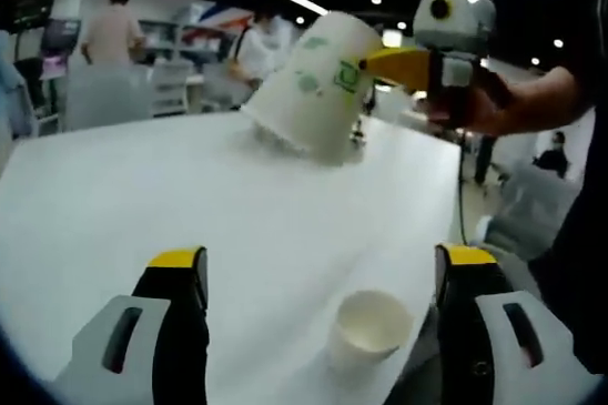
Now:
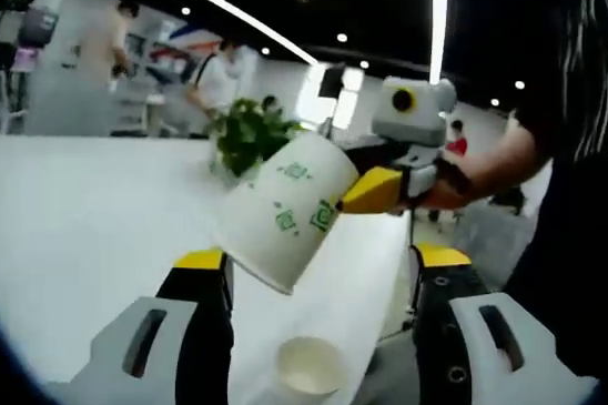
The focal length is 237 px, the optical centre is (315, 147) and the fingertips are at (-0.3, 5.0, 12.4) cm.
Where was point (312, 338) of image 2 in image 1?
[373, 292]
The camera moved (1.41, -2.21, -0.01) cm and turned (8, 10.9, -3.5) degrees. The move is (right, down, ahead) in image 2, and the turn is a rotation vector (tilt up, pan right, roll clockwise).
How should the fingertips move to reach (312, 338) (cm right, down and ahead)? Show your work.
In image 1: (373, 292)
Lens distortion: too large to triangulate
Depth ≈ 18.2 cm
Right of the camera ≈ -0.3 cm
Down from the camera ≈ 19.4 cm
Offset = (right, down, depth) - fingertips = (-0.3, 19.4, 18.2) - (-0.3, 5.0, 12.4) = (0.0, 14.4, 5.8) cm
Between the fingers? no
